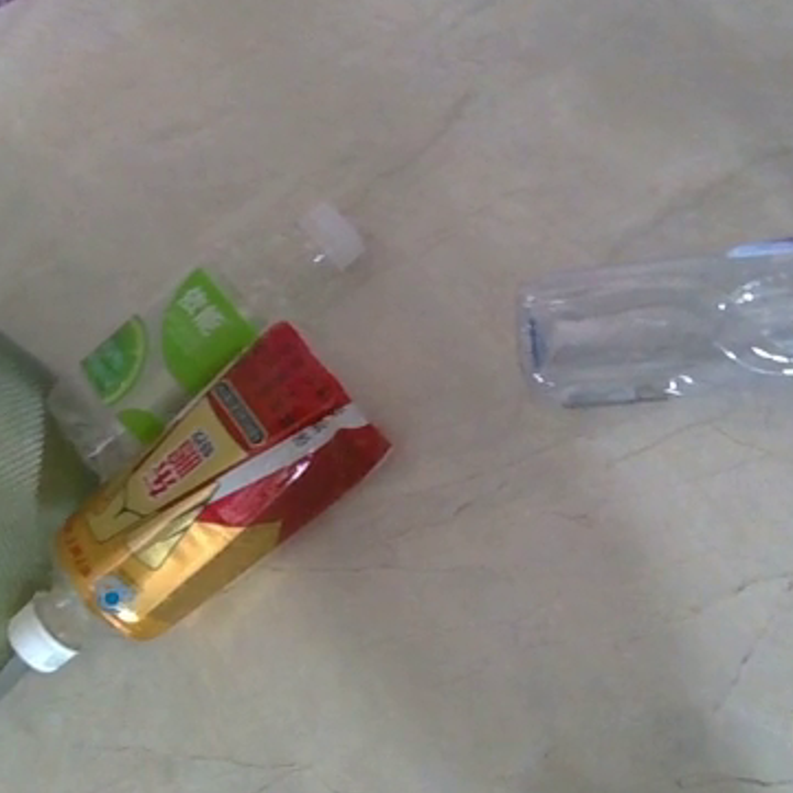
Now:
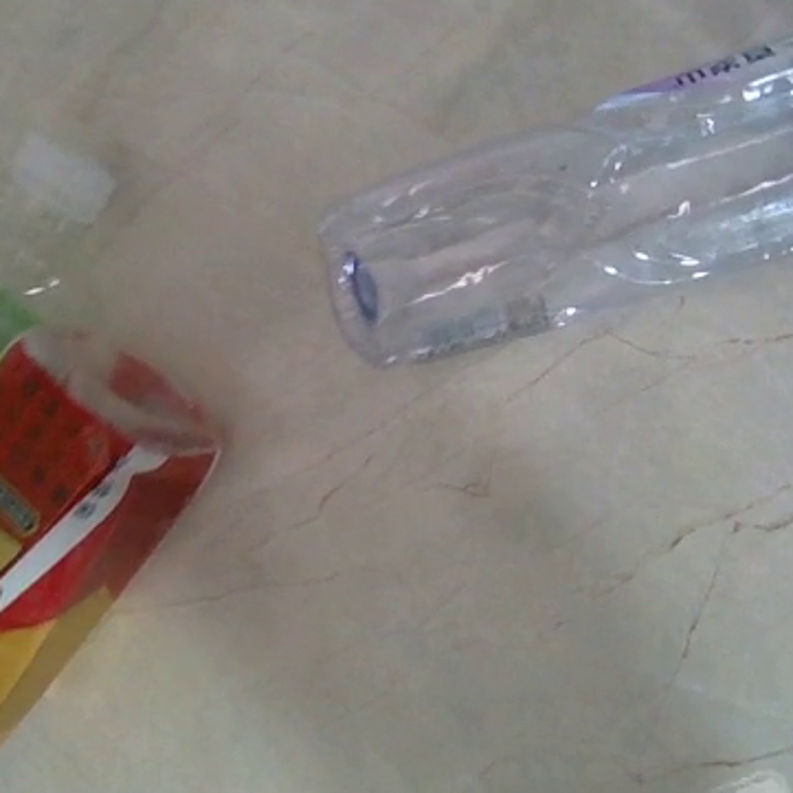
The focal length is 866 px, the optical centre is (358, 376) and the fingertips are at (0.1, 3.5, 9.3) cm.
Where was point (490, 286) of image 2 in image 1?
[633, 356]
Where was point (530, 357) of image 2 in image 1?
[646, 430]
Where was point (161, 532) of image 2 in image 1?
[331, 499]
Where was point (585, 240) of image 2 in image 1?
[708, 334]
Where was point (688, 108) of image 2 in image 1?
out of view
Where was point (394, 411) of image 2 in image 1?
[531, 452]
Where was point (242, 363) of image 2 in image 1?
[421, 398]
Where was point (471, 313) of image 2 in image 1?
[613, 376]
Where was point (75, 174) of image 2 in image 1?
[343, 233]
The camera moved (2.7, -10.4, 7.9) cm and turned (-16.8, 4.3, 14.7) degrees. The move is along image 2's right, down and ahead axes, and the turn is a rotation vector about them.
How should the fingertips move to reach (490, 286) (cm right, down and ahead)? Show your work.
In image 1: (633, 356)
Lens distortion: small
With the camera's turn undone = (633, 356) rotated by (16.8, -4.3, -14.7) degrees = (530, 33)
Disparity in y = 33 − 286 = -253 px
Pixels from centre = 33 − 376 = -343 px
Depth = (focal length × move down − pixels from centre × move ahead) / disparity = (866 × (-10.4) − (-343) × 7.9) / (-253) = (-9006.4 − (-2709.7)) / (-253) = -6296.7 / (-253) = 24.9 cm
Right of the camera = (x − centre x) × depth / focal length = (490 − 358) × 24.9 / 866 = 3.8 cm
Down from the camera = (y − centre y) × depth / focal length = (286 − 376) × 24.9 / 866 = -2.6 cm
From the fingertips = (right, down, depth) − fingertips = (3.8, -2.6, 24.9) − (0.1, 3.5, 9.3) = (3.7, -6.1, 15.6) cm
Would the fingertips close on that exact spot? no
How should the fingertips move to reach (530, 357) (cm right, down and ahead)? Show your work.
In image 1: (646, 430)
Lens distortion: small
With the camera's turn undone = (646, 430) rotated by (16.8, -4.3, -14.7) degrees = (556, 108)
Disparity in y = 108 − 357 = -249 px
Pixels from centre = 108 − 376 = -268 px
Depth = (focal length × move down − pixels from centre × move ahead) / disparity = (866 × (-10.4) − (-268) × 7.9) / (-249) = (-9006.4 − (-2117.2)) / (-249) = -6889.2 / (-249) = 27.7 cm
Right of the camera = (x − centre x) × depth / focal length = (530 − 358) × 27.7 / 866 = 5.5 cm
Down from the camera = (y − centre y) × depth / focal length = (357 − 376) × 27.7 / 866 = -0.6 cm
From the fingertips = (right, down, depth) − fingertips = (5.5, -0.6, 27.7) − (0.1, 3.5, 9.3) = (5.4, -4.1, 18.4) cm
Would the fingertips close on that exact spot? no
